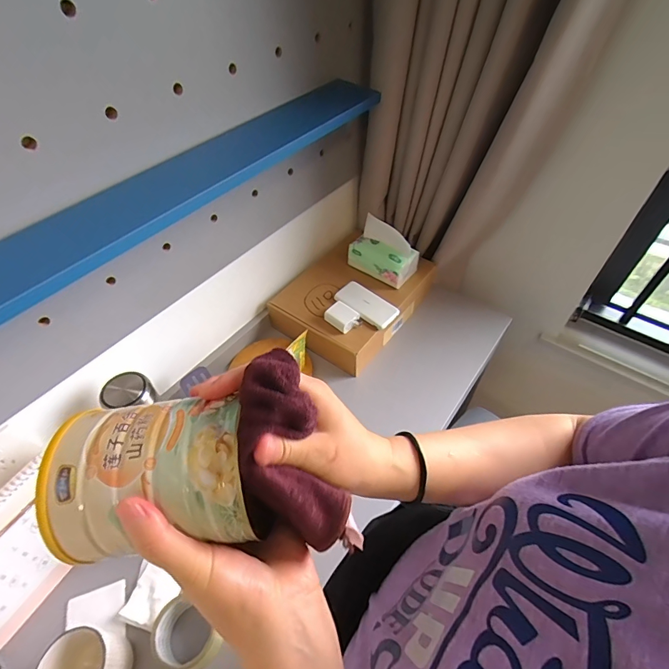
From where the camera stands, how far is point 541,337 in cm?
109.9

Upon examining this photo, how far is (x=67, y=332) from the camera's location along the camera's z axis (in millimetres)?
589

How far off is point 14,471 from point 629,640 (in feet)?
2.488

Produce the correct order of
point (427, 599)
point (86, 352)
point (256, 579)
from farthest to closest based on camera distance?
point (86, 352) → point (427, 599) → point (256, 579)

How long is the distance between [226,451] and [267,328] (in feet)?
2.521

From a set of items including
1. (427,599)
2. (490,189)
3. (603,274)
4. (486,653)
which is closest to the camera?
(486,653)

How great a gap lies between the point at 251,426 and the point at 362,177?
90.9 cm

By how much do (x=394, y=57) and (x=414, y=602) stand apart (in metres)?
0.904

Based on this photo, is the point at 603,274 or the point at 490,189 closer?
the point at 603,274

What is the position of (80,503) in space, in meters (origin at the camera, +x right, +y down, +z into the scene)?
(-0.148, 0.099, 0.230)

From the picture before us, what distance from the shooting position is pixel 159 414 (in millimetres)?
255

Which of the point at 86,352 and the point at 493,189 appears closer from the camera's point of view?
the point at 86,352

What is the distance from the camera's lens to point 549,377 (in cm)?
115.1

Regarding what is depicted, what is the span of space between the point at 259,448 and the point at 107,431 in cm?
10.1

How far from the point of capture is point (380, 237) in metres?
0.938

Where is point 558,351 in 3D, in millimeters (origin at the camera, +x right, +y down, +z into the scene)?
(622, 46, 1093)

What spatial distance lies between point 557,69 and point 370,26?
37.0 centimetres

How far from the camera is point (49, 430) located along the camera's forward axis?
2.045ft

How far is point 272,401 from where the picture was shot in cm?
23.1

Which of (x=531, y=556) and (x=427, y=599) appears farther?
(x=427, y=599)

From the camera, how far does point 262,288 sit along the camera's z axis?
1.040 meters

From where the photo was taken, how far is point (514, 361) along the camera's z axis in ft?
3.805

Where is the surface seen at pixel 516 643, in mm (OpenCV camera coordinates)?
(93, 157, 200)
